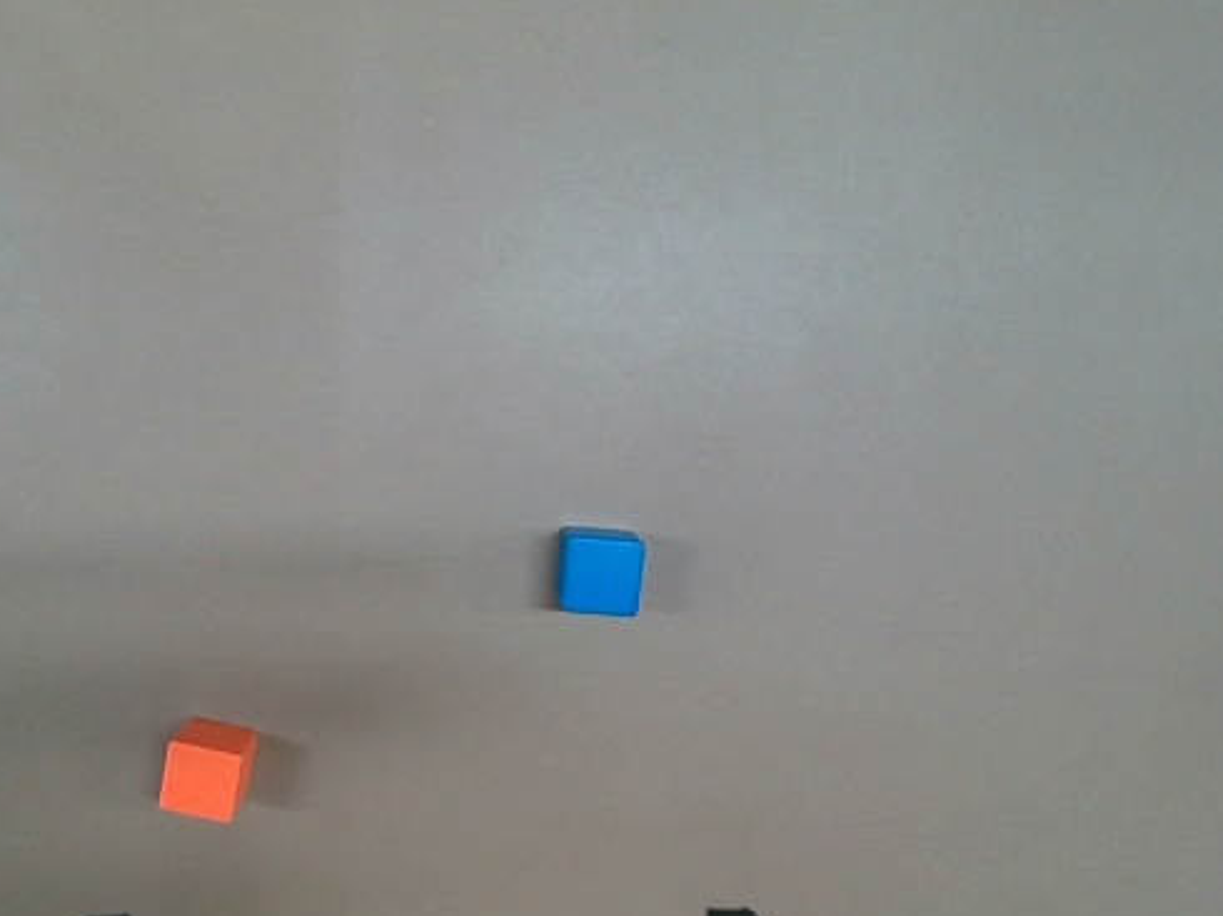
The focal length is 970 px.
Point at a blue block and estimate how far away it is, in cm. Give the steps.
Pixel: (597, 570)
Edges: (560, 571), (642, 571)
Span in pixels = 642 - 560 = 82 px
Real span ~ 5.2 cm
Depth = focal length * real span / span in pixels = 970 * 5.2 / 82 = 61.5 cm
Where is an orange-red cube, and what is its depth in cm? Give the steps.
Pixel: (210, 752)
Edges: (197, 814), (218, 722)
Span in pixels = sqrt((218 - 197)**2 + (814 - 722)**2) = 94 px
Real span ~ 6.3 cm
Depth = focal length * real span / span in pixels = 970 * 6.3 / 94 = 65.0 cm
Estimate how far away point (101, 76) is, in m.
0.60
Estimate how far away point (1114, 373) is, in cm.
63.4
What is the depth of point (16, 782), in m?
0.69
